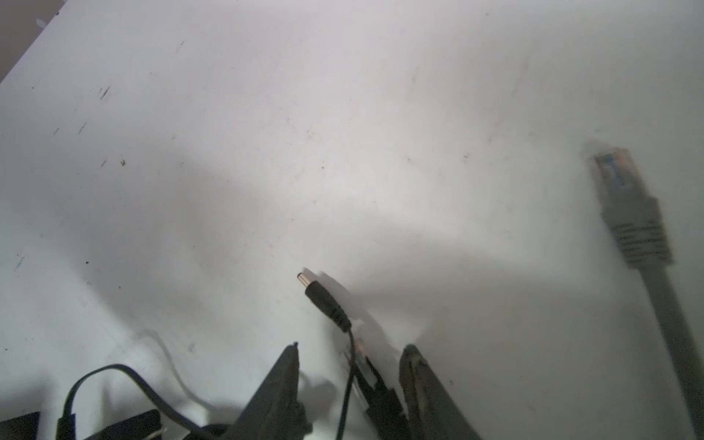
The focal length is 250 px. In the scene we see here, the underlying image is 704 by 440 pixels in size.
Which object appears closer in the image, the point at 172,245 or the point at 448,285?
the point at 448,285

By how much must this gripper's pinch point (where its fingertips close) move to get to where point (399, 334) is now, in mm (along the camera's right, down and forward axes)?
(22, -2, 13)

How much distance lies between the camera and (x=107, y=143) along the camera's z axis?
8.36 inches

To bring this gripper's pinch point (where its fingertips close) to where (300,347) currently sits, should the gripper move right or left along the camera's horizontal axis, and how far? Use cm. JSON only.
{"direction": "left", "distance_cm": 2.3}

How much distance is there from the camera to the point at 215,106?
187 mm

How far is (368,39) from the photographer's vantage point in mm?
164

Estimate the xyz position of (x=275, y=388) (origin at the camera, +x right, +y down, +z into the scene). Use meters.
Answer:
(-0.022, 0.047, 0.071)

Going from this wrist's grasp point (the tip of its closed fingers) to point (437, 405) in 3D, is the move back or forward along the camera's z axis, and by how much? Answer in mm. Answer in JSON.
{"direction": "back", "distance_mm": 29}

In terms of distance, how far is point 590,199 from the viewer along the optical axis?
103mm

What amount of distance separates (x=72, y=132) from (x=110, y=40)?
112 millimetres

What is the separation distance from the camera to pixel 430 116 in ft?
0.44

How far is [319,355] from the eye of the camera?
0.11 metres

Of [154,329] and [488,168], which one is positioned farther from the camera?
[154,329]

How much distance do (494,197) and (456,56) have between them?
0.08 meters

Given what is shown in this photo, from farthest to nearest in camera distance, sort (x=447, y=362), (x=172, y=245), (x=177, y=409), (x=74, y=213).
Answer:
(x=74, y=213)
(x=172, y=245)
(x=177, y=409)
(x=447, y=362)

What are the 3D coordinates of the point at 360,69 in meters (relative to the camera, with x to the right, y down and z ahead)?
(0.006, -0.088, 0.158)

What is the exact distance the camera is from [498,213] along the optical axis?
11.0 cm

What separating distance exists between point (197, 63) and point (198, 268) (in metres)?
0.17

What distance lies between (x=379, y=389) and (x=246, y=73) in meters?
0.21

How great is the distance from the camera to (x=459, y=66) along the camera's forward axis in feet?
0.46

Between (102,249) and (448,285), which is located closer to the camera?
(448,285)

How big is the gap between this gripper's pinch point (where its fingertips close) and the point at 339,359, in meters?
0.02

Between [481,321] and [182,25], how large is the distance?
1.093 ft

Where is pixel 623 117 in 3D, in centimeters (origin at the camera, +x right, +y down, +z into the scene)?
(12.0, -4.1, 10.9)

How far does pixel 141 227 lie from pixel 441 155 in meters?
0.20

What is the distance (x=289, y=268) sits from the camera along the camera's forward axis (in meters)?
0.13

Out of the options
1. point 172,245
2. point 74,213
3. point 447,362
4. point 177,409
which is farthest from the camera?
point 74,213
